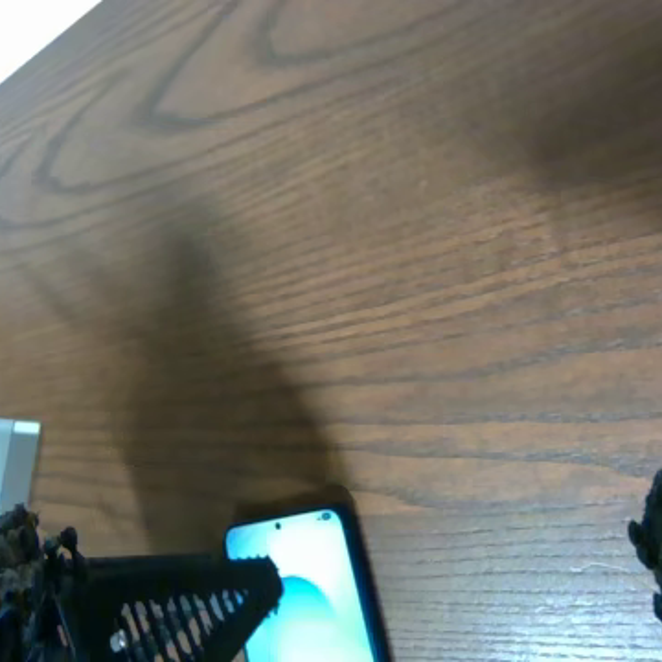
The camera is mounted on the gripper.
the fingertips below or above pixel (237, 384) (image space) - Below.
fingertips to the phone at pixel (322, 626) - 0.00 m right; 0.16 m down; 0.11 m forward.
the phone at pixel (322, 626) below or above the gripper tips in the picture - Below.
